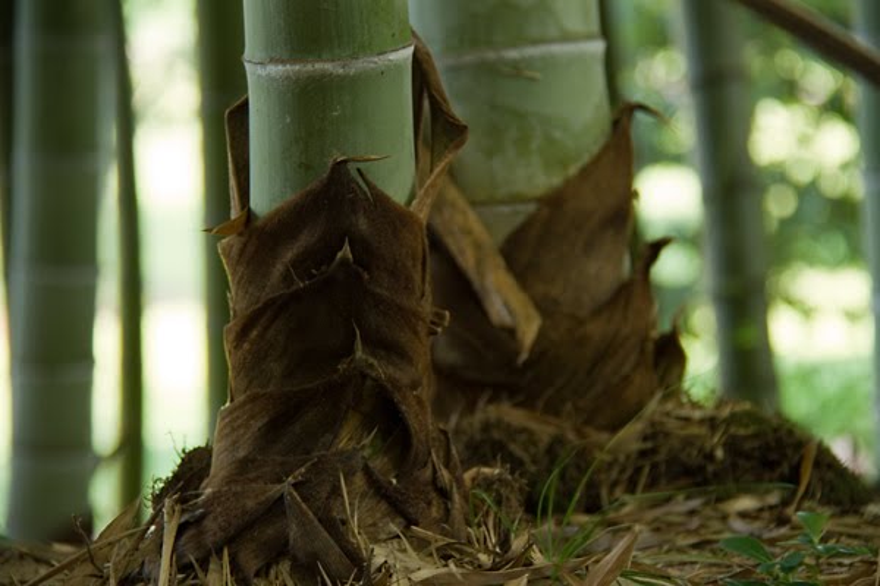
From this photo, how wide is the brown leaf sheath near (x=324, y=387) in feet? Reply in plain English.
I'd say 0.4 ft.
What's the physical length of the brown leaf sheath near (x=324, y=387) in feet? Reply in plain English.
I make the brown leaf sheath near (x=324, y=387) about 0.9 ft.
